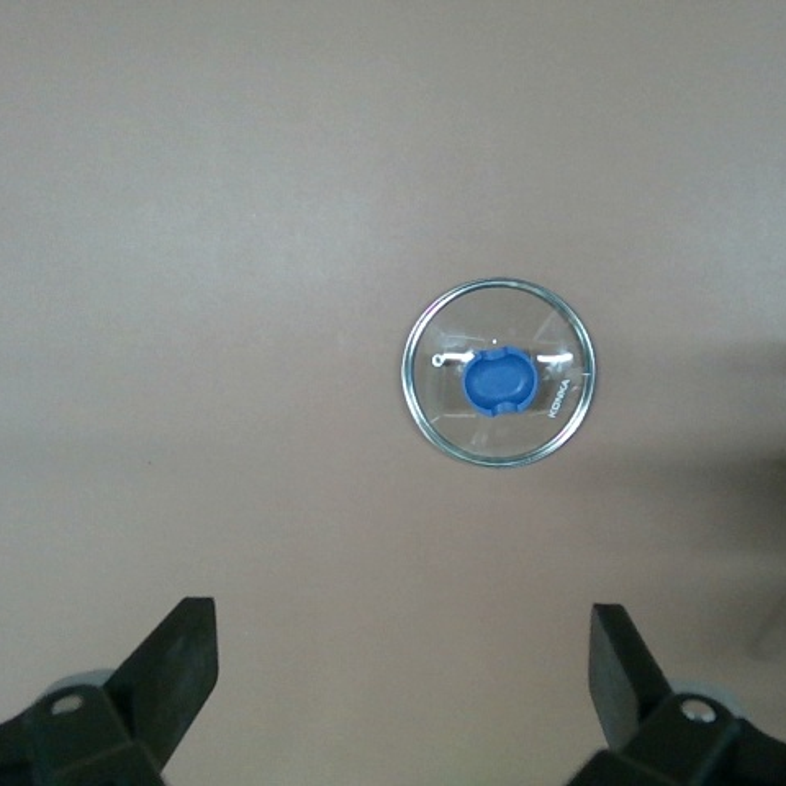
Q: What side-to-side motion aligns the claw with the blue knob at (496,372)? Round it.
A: Right by 5cm
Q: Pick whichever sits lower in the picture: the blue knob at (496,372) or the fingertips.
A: The fingertips
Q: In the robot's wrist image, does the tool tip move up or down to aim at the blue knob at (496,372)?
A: Up
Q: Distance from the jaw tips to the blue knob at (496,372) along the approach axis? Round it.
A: 37cm
